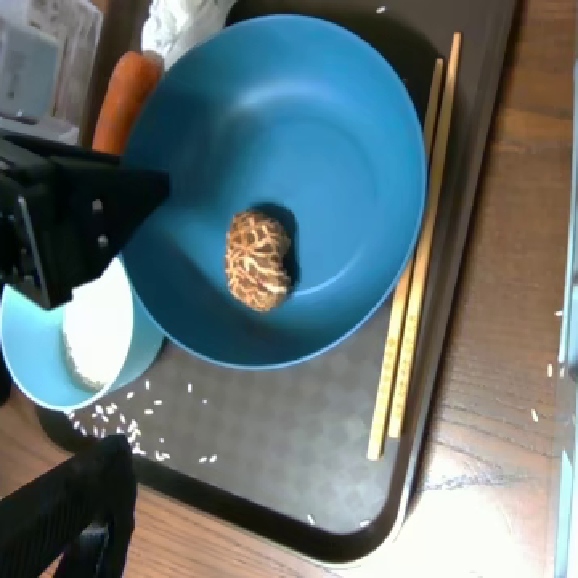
1. Give the two-axis move, ignoring depth, that centers the gripper on the carrot seen at column 140, row 69. Use inches. Use signs: + is right and down.
-6.4, -2.3
2. After a 4.7 inches push forward along its pointing axis, is the end effector still shy of the small cup seen at column 29, row 323?
Yep.
3. Left or right of the claw is the small cup seen at column 29, row 323?
left
4. find the forward offset of the carrot seen at column 140, row 69 from the fingertips along the tool axis
Use inches.
12.5
